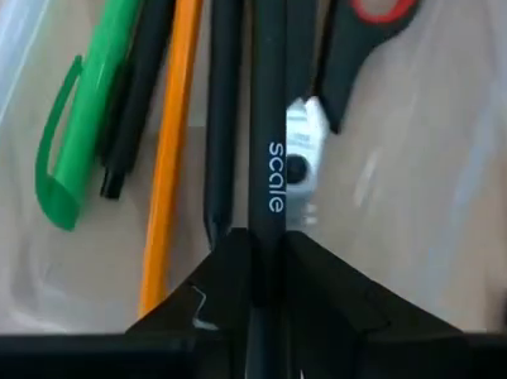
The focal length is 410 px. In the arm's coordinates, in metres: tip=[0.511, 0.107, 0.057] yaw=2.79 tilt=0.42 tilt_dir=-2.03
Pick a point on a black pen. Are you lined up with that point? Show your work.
Black pen: at (264, 215)
Going straight down, the gripper lands at: (267, 247)
Error right in the picture: about -0.001 m
Error up in the picture: about 0.009 m
Picture right, in the arm's axes = (cos(yaw), sin(yaw)) = (cos(2.79), sin(2.79)) = (-0.939, 0.344)
Picture up, in the arm's axes = (-sin(yaw), cos(yaw)) = (-0.344, -0.939)
Move = error right * picture right + error up * picture up = -0.001 * (-0.939, 0.344) + 0.009 * (-0.344, -0.939) = (-0.002, -0.009) m
New position = tip + move = (0.511, 0.107) + (-0.002, -0.009) = (0.509, 0.098) m
Length of the move = sqrt((-0.002)^2 + (-0.009)^2) = 0.009 m
Lined up (within 0.02 m)? 0.009 < 0.02, so yes
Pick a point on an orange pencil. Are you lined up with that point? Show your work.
Orange pencil: at (170, 123)
Going straight down, the gripper lands at: (267, 247)
Error right in the picture: about -0.027 m
Error up in the picture: about 0.037 m
Picture right, in the arm's axes = (cos(yaw), sin(yaw)) = (cos(2.79), sin(2.79)) = (-0.939, 0.344)
Picture up, in the arm's axes = (-sin(yaw), cos(yaw)) = (-0.344, -0.939)
Move = error right * picture right + error up * picture up = -0.027 * (-0.939, 0.344) + 0.037 * (-0.344, -0.939) = (0.013, -0.044) m
New position = tip + move = (0.511, 0.107) + (0.013, -0.044) = (0.524, 0.063) m
Length of the move = sqrt(0.013^2 + (-0.044)^2) = 0.046 m
Lined up (within 0.02 m)? 0.046 >= 0.02, so no
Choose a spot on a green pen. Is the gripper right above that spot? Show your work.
Green pen: at (94, 85)
Going straight down, the gripper lands at: (267, 247)
Error right in the picture: about -0.052 m
Error up in the picture: about 0.049 m
Picture right, in the arm's axes = (cos(yaw), sin(yaw)) = (cos(2.79), sin(2.79)) = (-0.939, 0.344)
Picture up, in the arm's axes = (-sin(yaw), cos(yaw)) = (-0.344, -0.939)
Move = error right * picture right + error up * picture up = -0.052 * (-0.939, 0.344) + 0.049 * (-0.344, -0.939) = (0.032, -0.064) m
New position = tip + move = (0.511, 0.107) + (0.032, -0.064) = (0.543, 0.043) m
Length of the move = sqrt(0.032^2 + (-0.064)^2) = 0.072 m
Lined up (within 0.02 m)? 0.072 >= 0.02, so no
